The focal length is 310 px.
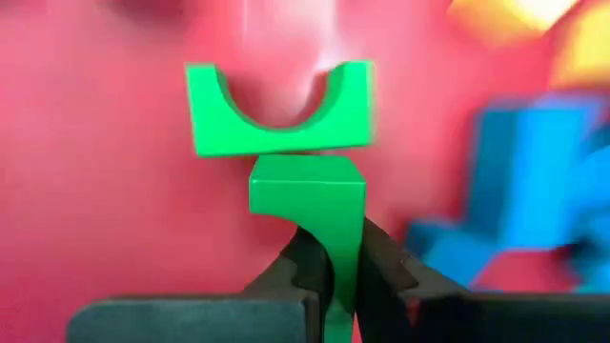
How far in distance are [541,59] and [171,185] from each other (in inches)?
6.97

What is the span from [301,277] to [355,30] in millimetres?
106

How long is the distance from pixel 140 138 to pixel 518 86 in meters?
0.169

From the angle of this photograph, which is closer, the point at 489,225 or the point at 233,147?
the point at 233,147

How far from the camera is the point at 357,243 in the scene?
0.079 meters

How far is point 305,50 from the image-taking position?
0.127 m

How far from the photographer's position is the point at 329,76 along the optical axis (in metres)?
0.128

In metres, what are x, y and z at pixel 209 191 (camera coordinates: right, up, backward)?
(-0.043, -0.008, -0.134)

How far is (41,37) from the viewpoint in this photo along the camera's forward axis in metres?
0.117

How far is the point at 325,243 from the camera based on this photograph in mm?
79

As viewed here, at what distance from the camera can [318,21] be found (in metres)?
0.125

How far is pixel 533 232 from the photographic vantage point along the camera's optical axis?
12.0 cm

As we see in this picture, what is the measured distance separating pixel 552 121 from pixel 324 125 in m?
0.086

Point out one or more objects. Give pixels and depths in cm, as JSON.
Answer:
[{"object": "green arch block", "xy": [278, 141], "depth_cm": 10.5}]

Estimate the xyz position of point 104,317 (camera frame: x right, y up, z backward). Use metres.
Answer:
(-0.024, -0.017, -0.035)

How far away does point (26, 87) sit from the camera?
0.391 feet
